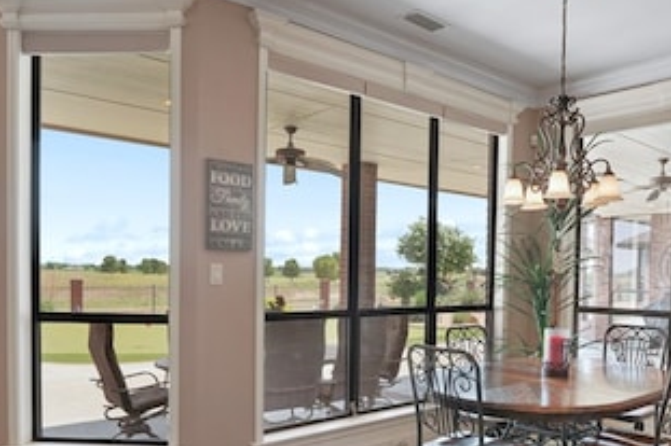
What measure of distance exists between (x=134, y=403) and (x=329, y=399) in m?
1.21

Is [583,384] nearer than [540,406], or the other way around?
[540,406]

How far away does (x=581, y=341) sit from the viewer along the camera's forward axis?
15.7ft

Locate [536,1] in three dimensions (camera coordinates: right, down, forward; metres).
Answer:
(1.19, -1.28, 3.58)

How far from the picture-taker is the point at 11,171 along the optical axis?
3.50 metres

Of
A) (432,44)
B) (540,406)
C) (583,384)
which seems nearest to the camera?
(540,406)

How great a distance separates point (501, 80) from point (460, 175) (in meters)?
0.83

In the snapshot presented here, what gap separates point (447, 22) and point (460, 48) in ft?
1.50

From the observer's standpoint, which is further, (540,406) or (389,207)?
(389,207)

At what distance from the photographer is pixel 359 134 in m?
4.23

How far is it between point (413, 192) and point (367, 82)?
0.89m

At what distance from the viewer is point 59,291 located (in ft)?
11.7

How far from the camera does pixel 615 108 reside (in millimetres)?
4613

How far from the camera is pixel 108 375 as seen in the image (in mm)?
3565

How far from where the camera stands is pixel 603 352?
4341 mm

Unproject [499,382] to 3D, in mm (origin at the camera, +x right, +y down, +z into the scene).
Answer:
(875, 850, 3022)

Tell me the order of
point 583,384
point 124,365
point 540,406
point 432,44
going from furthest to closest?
point 432,44
point 124,365
point 583,384
point 540,406

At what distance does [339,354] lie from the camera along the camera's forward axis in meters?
4.05

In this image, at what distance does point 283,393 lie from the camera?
12.3ft

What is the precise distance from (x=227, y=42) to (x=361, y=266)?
1647 millimetres

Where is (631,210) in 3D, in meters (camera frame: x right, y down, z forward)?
(2.40, -0.10, 4.67)

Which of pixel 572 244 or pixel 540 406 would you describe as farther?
pixel 572 244

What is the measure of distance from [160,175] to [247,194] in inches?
19.5
